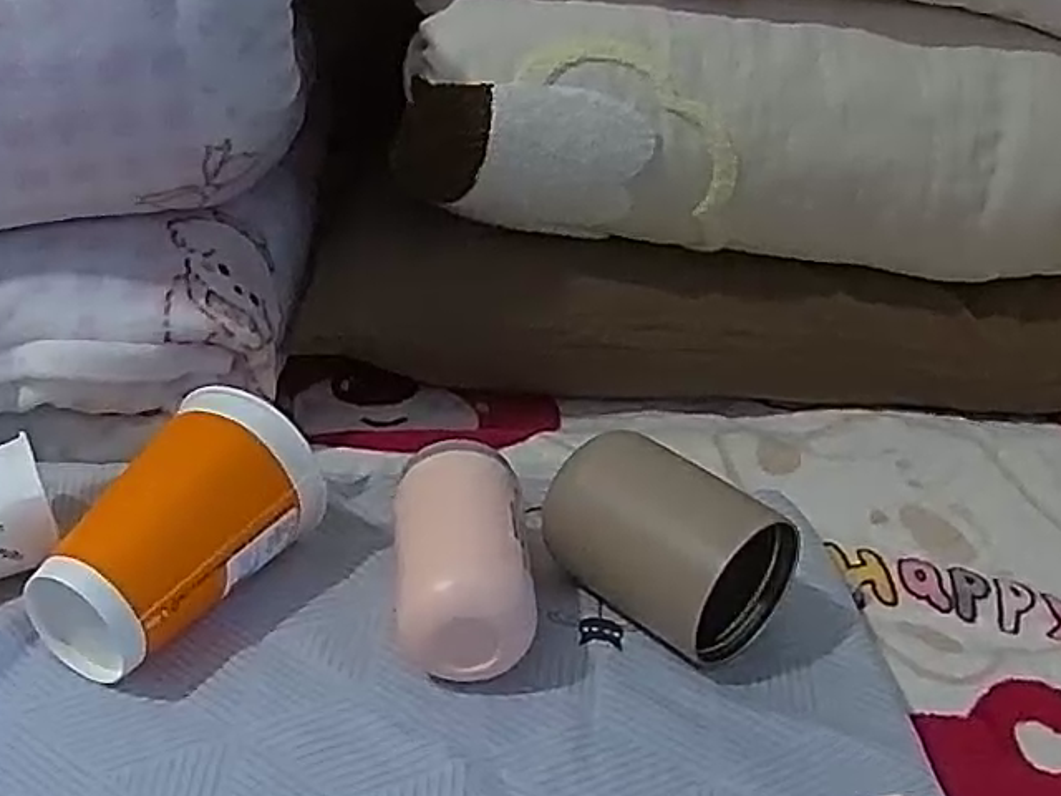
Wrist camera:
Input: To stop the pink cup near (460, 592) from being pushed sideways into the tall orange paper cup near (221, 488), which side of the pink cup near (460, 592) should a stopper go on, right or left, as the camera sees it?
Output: left
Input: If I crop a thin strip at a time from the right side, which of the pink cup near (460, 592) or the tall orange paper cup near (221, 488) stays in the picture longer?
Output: the tall orange paper cup
